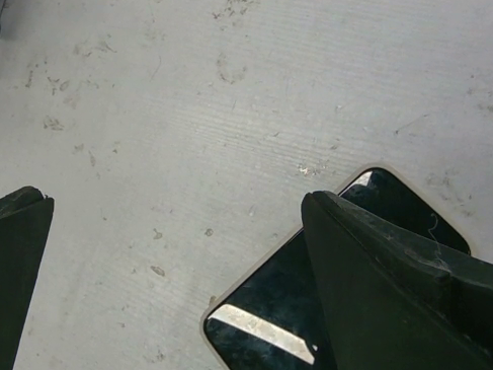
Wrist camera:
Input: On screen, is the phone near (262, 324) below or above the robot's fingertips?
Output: below
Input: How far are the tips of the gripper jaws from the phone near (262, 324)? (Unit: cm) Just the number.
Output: 15.5
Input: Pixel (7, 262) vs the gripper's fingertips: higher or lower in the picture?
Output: lower
